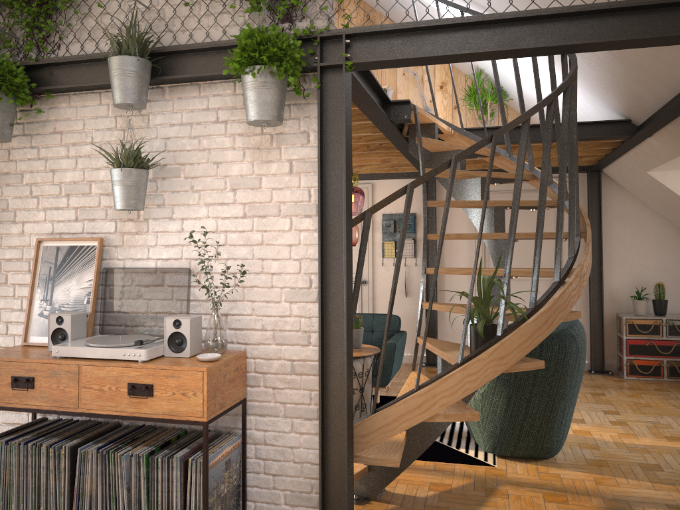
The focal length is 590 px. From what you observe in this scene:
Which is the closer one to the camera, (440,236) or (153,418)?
(153,418)

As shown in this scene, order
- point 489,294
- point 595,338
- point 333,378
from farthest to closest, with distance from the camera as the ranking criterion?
point 595,338 → point 489,294 → point 333,378

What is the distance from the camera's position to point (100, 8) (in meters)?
3.20

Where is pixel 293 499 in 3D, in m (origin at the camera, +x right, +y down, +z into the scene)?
(-0.23, 1.32, 2.90)

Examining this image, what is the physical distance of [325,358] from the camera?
2.84 meters

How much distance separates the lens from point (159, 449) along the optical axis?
272 centimetres

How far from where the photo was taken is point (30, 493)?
9.03 ft

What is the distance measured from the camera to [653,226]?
6.83 metres

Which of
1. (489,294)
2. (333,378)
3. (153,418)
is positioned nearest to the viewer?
(153,418)

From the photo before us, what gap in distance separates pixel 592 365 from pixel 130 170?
588cm

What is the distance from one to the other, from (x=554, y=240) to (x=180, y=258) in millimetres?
5266

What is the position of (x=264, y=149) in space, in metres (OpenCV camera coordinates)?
(-0.38, -0.41, 2.99)

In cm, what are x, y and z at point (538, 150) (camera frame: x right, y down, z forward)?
(187, -75, 556)

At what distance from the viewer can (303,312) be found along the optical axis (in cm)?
291

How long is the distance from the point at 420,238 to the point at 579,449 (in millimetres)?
3626

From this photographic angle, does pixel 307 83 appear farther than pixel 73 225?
No

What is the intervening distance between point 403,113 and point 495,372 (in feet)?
6.48

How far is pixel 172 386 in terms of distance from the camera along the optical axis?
2571mm

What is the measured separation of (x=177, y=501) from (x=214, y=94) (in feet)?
6.41

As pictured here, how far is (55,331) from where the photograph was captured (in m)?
2.96

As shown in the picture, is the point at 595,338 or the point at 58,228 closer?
the point at 58,228

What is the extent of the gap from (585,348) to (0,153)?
3932 millimetres

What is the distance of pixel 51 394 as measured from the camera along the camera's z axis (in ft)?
8.93
